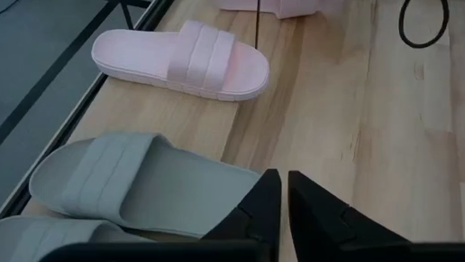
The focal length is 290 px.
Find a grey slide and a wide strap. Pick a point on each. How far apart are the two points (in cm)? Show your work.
Grey slide: at (117, 177), depth ≈ 27.8 cm
Wide strap: at (204, 47), depth ≈ 38.4 cm
Offset across the image ≈ 16.9 cm
Depth offset = 38.4 − 27.8 = 10.6 cm
Straight-line distance = √(offset across the image² + depth offset²) = √(16.9² + 10.6²) = 19.9 cm
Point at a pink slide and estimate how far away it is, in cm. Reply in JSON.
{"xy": [194, 61], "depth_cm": 37.4}
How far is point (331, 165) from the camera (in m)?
0.405
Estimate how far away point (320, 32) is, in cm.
54.4
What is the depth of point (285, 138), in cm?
42.8
